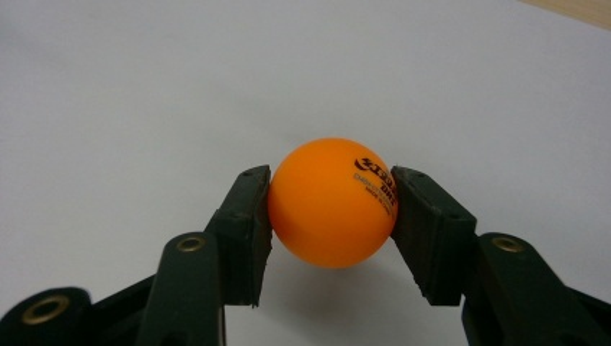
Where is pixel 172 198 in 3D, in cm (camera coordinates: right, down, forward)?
(-6.3, 1.2, 14.8)

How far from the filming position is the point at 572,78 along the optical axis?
18.2 cm

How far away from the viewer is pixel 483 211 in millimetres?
147

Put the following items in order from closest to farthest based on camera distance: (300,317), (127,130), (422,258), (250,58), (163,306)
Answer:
(163,306)
(422,258)
(300,317)
(127,130)
(250,58)

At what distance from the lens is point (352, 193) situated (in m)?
0.08

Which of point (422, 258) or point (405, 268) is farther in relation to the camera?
point (405, 268)

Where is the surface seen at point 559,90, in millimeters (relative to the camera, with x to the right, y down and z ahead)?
(147, -48, 178)

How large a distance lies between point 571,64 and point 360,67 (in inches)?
5.02

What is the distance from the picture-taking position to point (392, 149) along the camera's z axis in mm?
161

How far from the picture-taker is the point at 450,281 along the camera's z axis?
7.5 cm

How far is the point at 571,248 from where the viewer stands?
14.0 centimetres

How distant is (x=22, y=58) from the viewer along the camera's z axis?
18.3 centimetres

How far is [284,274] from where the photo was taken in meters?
0.13

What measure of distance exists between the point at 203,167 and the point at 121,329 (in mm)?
100

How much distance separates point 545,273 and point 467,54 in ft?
0.55

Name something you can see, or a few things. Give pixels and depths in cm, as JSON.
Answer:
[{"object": "orange ping-pong ball", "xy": [332, 202], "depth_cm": 7.8}]

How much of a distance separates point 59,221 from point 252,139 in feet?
0.32

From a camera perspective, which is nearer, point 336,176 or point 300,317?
point 336,176
